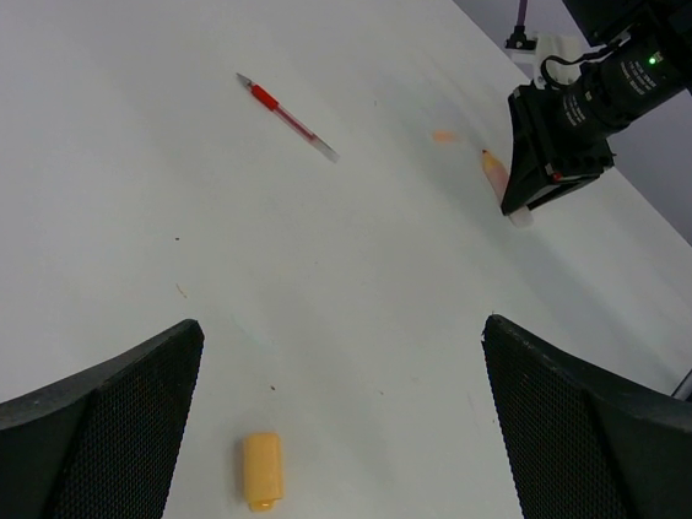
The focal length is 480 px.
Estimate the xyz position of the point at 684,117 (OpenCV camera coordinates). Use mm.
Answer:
(435, -183, 616)

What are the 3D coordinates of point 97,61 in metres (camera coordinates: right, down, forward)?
(-0.227, -0.181, 0.438)

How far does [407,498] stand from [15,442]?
1.011ft

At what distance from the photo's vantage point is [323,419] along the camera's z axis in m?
0.335

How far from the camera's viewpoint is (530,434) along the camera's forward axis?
0.367 ft

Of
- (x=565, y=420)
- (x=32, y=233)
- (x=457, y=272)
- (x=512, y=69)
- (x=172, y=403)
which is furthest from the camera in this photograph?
(x=512, y=69)

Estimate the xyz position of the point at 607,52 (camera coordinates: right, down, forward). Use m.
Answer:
(0.212, -0.168, 0.388)

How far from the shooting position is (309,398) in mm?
340

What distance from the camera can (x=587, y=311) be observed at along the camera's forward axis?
1.573 ft

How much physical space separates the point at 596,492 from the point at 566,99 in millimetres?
407

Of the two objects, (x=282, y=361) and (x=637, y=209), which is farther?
(x=637, y=209)

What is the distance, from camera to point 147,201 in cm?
38.0

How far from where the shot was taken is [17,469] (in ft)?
0.216

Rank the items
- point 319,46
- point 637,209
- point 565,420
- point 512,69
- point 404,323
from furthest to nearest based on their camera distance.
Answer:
1. point 512,69
2. point 637,209
3. point 319,46
4. point 404,323
5. point 565,420

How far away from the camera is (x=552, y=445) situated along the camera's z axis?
0.101m

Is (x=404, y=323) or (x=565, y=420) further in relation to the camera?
(x=404, y=323)

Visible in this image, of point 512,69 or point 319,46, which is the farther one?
point 512,69

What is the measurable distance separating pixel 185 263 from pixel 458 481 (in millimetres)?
257

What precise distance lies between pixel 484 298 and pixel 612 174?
32.7 cm

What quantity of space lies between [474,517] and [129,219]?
0.335m

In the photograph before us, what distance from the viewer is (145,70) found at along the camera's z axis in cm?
45.2

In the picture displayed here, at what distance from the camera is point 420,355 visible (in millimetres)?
388

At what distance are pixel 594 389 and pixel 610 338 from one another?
437 mm
